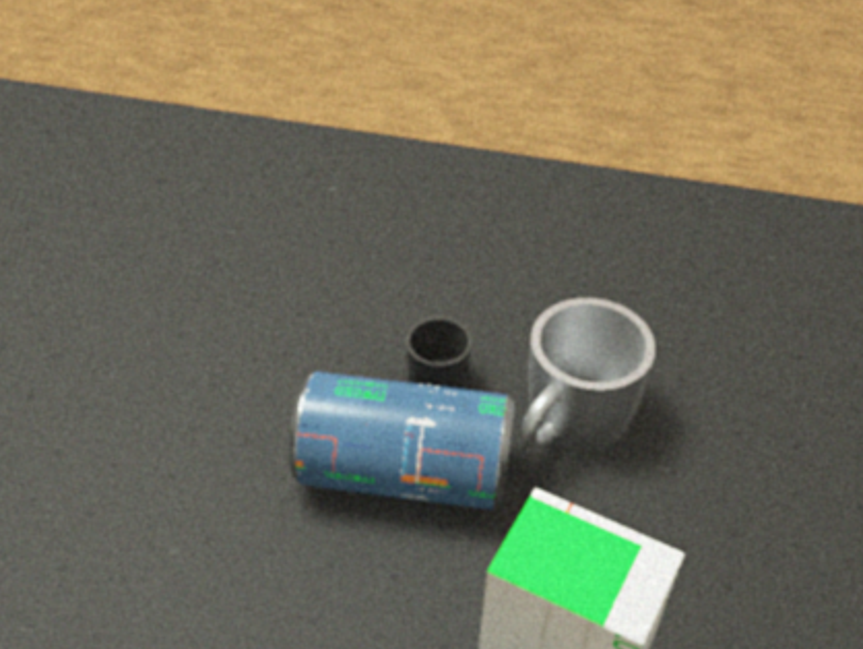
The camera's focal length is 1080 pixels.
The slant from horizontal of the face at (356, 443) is 46 degrees.
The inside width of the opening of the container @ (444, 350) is 0.037m.
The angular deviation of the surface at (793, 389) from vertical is 90 degrees.
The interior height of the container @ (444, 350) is 0.035m.
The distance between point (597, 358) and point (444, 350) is 0.098m.
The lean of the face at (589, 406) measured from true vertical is 2 degrees.
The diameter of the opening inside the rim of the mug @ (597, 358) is 0.062m.
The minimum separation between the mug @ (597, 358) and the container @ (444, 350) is 0.038m.
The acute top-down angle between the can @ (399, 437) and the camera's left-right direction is 8 degrees.
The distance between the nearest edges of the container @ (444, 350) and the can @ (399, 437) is 0.024m.
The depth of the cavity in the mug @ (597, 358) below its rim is 0.063m.
